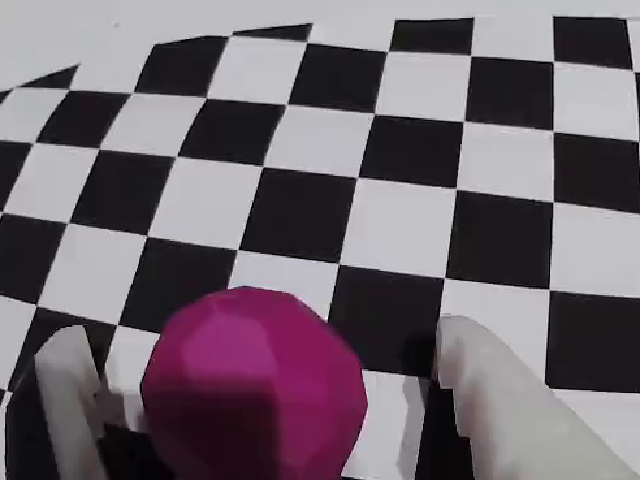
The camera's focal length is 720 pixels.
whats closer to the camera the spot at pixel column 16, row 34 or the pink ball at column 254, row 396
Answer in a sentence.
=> It looks like the pink ball at column 254, row 396 is nearer.
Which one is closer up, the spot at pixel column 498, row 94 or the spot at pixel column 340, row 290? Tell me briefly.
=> Going with the spot at pixel column 340, row 290.
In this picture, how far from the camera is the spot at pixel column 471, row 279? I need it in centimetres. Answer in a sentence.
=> The camera is 13.0cm from the spot at pixel column 471, row 279.
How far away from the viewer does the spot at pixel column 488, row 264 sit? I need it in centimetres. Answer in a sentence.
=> I'd estimate 13.1cm.
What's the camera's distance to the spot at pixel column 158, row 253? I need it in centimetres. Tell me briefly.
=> Around 14.0cm.
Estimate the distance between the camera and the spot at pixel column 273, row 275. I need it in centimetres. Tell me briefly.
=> 13.5cm or so.
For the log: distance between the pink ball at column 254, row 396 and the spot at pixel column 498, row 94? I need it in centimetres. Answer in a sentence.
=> I get 9.5cm.
